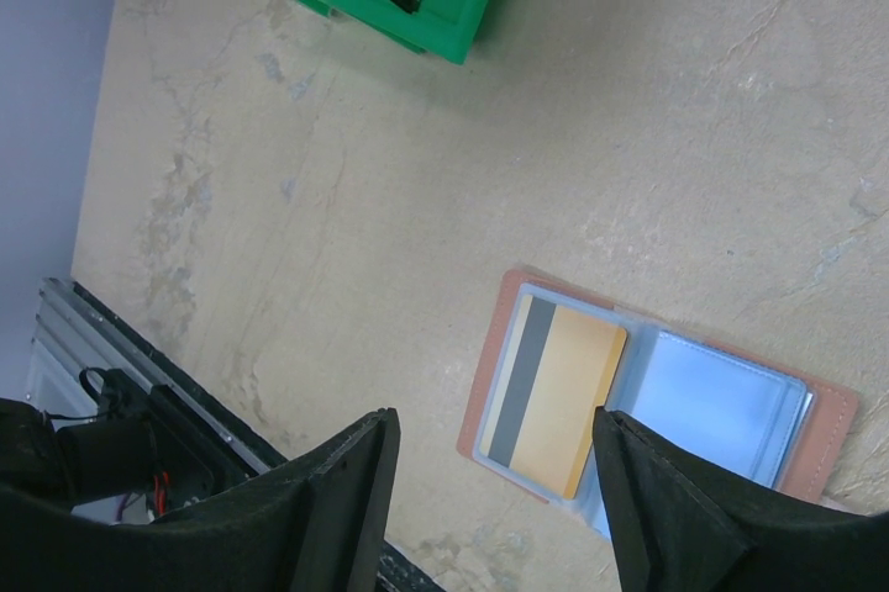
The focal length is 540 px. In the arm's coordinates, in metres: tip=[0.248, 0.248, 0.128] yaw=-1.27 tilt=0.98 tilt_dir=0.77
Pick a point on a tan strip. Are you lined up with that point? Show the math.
Tan strip: at (587, 339)
Spot straight below the gripper: (630, 367)
Gap right in the image ~ -0.020 m
Gap up in the image ~ 0.011 m
Image right, in the arm's axes = (cos(yaw), sin(yaw)) = (cos(-1.27), sin(-1.27)) = (0.296, -0.955)
Image up, in the arm's axes = (-sin(yaw), cos(yaw)) = (0.955, 0.296)
Move = gap right * image right + gap up * image up = -0.020 * (0.296, -0.955) + 0.011 * (0.955, 0.296) = (0.005, 0.022) m
Target = tip + move = (0.248, 0.248) + (0.005, 0.022) = (0.253, 0.270) m
Distance to move = sqrt(0.005**2 + 0.022**2) = 0.023 m
Lined up (within 0.02 m)? 0.023 >= 0.02, so no
